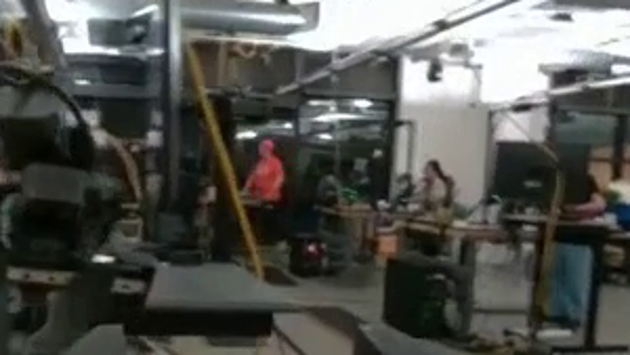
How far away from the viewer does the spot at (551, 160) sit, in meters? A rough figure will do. 4.35 meters.
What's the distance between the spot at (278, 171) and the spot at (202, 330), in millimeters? 4152 millimeters.
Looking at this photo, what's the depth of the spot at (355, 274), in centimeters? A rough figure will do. 526 centimeters.
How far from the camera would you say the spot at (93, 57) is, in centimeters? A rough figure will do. 481 centimeters.
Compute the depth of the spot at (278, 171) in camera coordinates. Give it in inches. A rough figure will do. 205 inches.
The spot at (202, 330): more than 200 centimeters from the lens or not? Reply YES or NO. NO.
